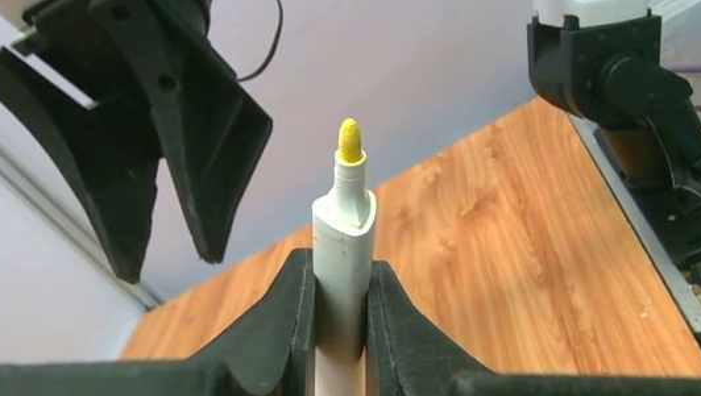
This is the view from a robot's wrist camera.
Q: Depth of point x=148, y=149 from the viewer, in mm? A rough figure will do. Digits only.
A: 307
Q: Could you estimate how much farther point x=204, y=317 is from the camera than point x=629, y=353, in mm? A rough figure will do. Digits only.
A: 418
Q: How far into the scene is point x=294, y=376, counting from the camera, in mm? A rough figure will do. Digits only.
A: 69
